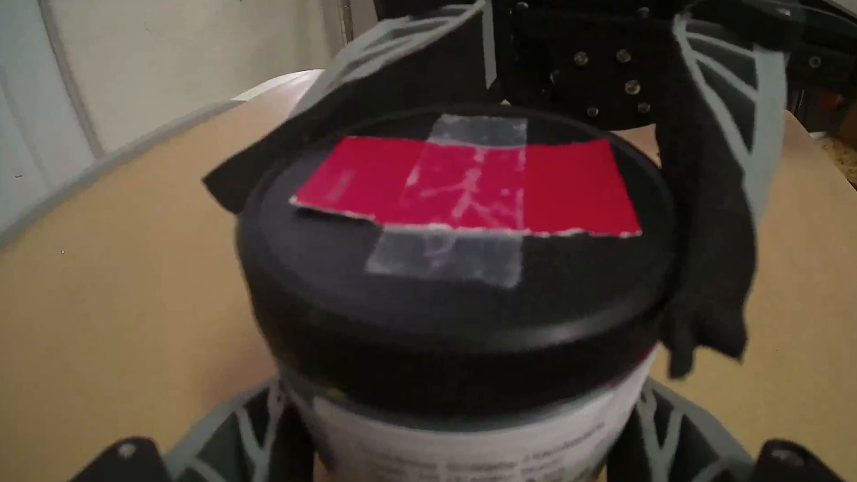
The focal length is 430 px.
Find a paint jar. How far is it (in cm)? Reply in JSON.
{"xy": [464, 348], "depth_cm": 5.1}
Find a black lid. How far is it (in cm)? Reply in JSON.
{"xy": [392, 342], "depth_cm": 5.3}
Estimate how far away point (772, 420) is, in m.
0.123
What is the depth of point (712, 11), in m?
0.093
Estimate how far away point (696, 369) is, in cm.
13.9
